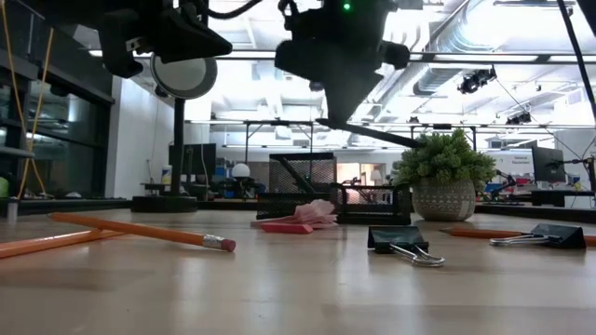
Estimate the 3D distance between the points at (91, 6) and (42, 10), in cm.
9.2
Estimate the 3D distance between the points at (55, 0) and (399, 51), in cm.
40.6
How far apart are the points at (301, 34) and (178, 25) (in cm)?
13.9
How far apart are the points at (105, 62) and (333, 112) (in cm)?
25.0
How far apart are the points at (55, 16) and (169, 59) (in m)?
0.140
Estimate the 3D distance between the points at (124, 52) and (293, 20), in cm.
17.6
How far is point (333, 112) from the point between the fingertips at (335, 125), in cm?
2.3
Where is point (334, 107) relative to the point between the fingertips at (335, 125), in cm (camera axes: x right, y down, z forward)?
-0.4, -1.8, -2.3
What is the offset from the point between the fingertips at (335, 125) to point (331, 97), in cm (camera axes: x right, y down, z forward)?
-0.8, -2.9, -2.8
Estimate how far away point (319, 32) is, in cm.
32.8
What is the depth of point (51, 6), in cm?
35.5
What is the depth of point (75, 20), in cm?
36.8
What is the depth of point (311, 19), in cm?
32.5
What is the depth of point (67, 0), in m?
0.349
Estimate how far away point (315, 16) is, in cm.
32.8
